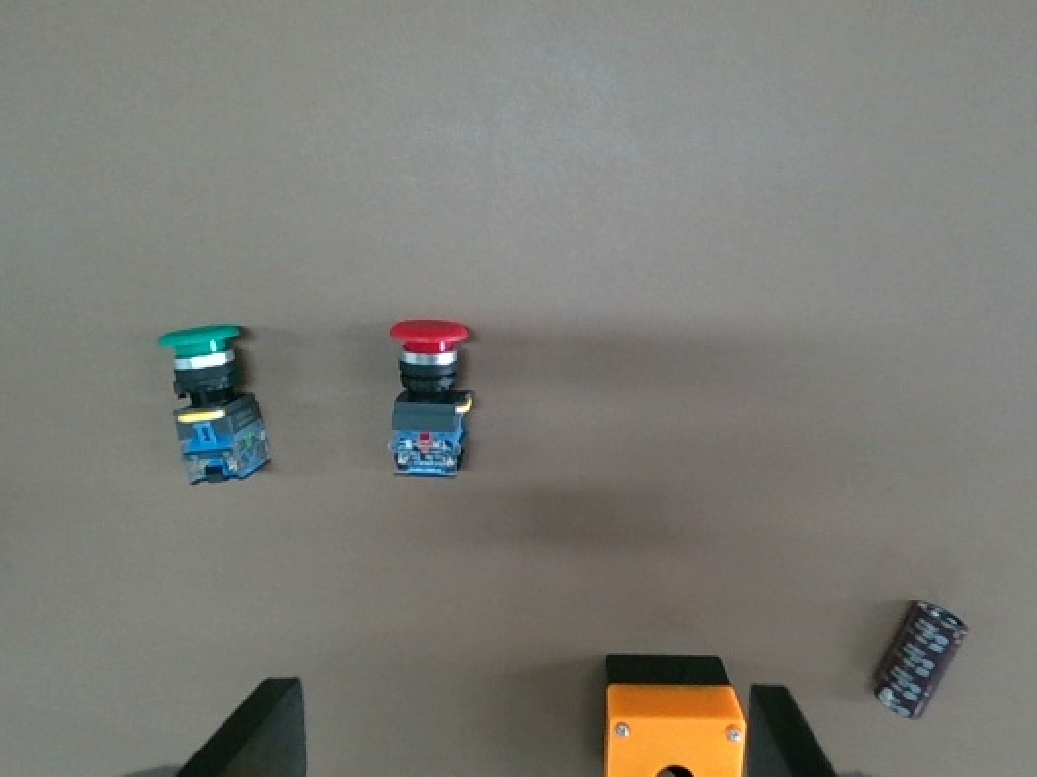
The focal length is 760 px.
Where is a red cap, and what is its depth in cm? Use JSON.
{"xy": [428, 336], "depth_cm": 37.5}
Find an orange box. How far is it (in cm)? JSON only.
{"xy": [671, 736], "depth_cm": 39.8}
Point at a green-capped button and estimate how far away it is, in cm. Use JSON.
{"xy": [200, 340], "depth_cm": 37.3}
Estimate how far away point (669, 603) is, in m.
0.45
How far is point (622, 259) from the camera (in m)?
0.40
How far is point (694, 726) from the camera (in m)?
0.40
